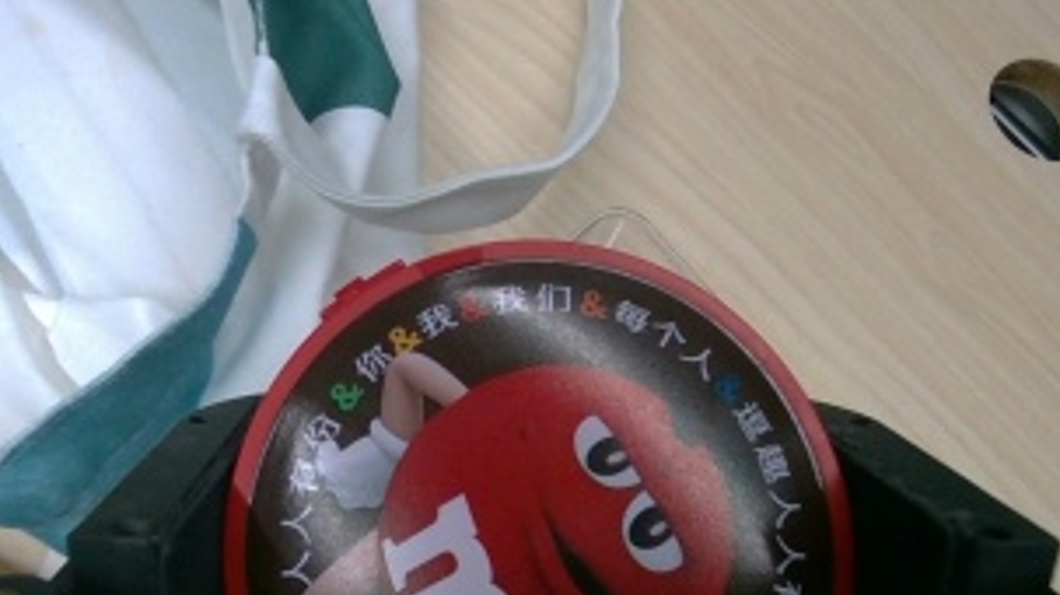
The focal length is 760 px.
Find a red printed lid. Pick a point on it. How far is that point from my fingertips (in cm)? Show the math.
Where the fingertips would meet: at (513, 439), depth ≈ 11.2 cm
Red printed lid: at (540, 537), depth ≈ 7.4 cm
Forward = object depth - fingertip depth = 7.4 - 11.2 = -3.8 cm
Right of the fingertips ≈ 0.0 cm
Down from the fingertips ≈ 0.7 cm
Total distance = √(forward² + right² + down²) = √((-3.8)² + 0.0² + 0.7²) = 3.9 cm
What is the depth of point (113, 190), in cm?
27.9
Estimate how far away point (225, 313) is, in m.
0.19
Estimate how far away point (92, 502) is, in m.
0.18
